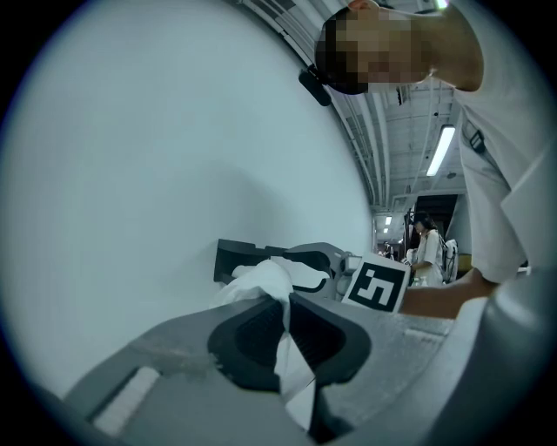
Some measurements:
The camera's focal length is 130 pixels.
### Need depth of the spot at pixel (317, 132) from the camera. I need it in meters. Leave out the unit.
0.739

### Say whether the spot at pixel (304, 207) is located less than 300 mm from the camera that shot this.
Nope.

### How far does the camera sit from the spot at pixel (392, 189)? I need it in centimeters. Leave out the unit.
260.0

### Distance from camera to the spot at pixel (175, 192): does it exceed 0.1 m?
Yep.

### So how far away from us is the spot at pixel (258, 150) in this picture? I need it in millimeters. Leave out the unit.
377

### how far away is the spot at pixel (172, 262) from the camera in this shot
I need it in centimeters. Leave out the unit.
20.6

